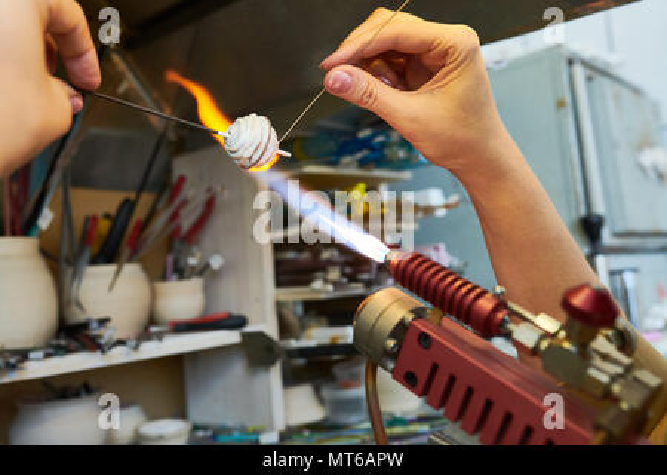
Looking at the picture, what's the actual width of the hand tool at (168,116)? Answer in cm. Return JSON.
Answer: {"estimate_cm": 0.3}
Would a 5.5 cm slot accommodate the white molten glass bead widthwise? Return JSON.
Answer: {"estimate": true}
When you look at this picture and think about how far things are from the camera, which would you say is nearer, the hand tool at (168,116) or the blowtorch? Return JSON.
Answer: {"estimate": "blowtorch"}
